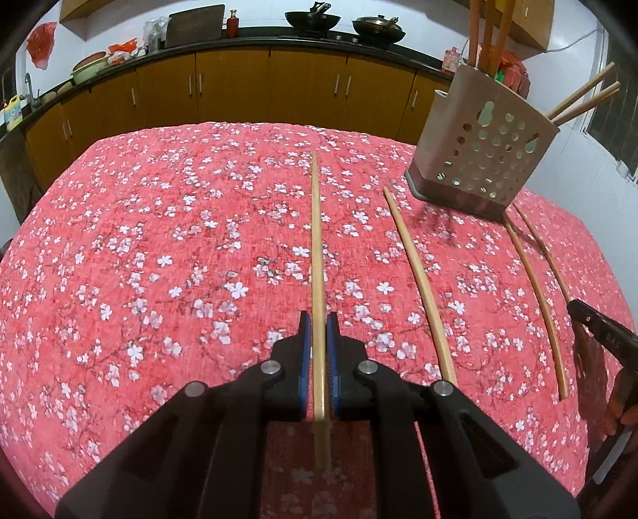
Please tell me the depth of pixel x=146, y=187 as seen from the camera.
Pixel x=146, y=187 sits about 18.3cm away.
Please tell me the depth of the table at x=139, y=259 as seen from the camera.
The table at x=139, y=259 sits about 13.5cm away.
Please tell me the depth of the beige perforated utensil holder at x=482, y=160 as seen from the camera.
The beige perforated utensil holder at x=482, y=160 sits about 18.0cm away.
